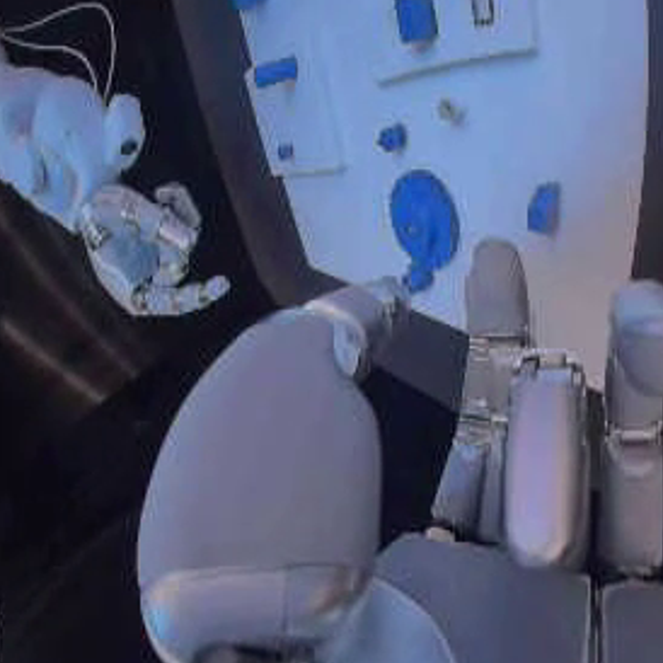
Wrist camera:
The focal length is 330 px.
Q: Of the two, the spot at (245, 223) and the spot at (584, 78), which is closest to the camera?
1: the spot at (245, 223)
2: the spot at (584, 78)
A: 2
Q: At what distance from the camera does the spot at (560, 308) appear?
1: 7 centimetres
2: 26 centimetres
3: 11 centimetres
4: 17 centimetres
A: 4
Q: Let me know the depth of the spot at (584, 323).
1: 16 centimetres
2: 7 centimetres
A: 1
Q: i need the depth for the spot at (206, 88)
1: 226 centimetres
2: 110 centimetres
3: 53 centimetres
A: 3
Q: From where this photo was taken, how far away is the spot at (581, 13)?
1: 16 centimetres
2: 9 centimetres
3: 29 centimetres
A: 2
